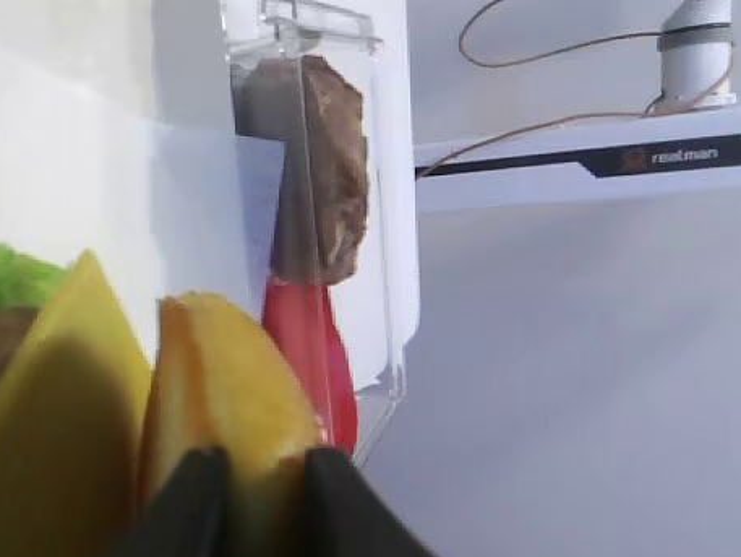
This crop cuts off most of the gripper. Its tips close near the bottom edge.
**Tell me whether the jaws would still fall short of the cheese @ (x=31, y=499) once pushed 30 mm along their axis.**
No

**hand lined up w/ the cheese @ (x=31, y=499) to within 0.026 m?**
No

